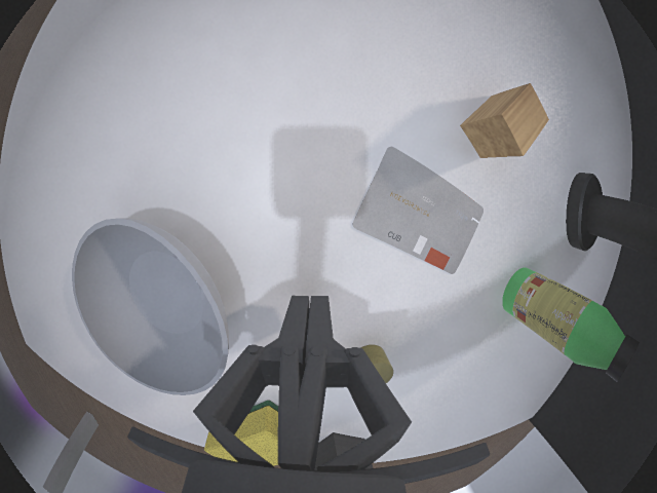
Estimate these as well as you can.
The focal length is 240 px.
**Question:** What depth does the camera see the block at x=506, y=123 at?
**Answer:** About 0.092 m

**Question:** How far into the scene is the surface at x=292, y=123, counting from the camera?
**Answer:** About 0.119 m

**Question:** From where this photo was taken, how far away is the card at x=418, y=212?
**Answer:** About 0.140 m

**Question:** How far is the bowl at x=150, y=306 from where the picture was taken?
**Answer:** About 0.131 m

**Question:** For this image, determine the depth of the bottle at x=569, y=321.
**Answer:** About 0.098 m

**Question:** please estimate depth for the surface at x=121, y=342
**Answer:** About 0.114 m

